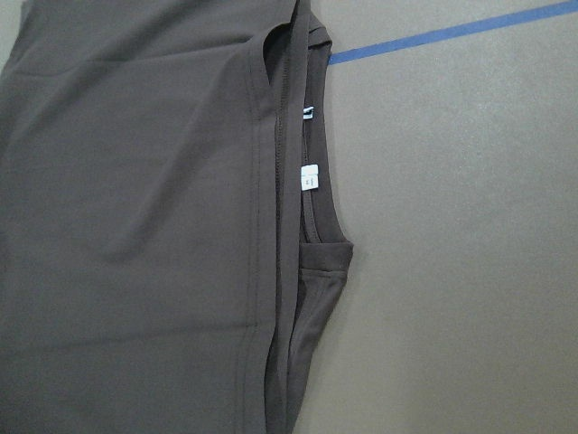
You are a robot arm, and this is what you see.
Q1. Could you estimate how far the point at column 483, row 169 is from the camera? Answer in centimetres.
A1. 26 cm

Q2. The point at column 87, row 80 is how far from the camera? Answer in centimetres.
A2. 40 cm

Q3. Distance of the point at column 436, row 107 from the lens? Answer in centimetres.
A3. 29 cm

